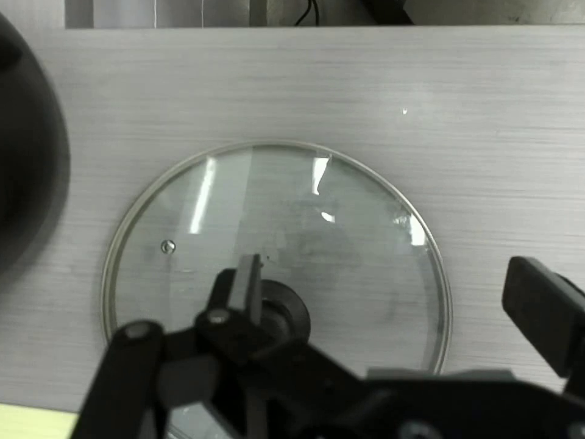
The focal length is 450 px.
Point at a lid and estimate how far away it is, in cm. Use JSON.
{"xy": [281, 200], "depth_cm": 32.3}
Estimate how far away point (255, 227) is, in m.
0.33
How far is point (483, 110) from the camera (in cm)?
30.2
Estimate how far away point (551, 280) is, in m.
0.14
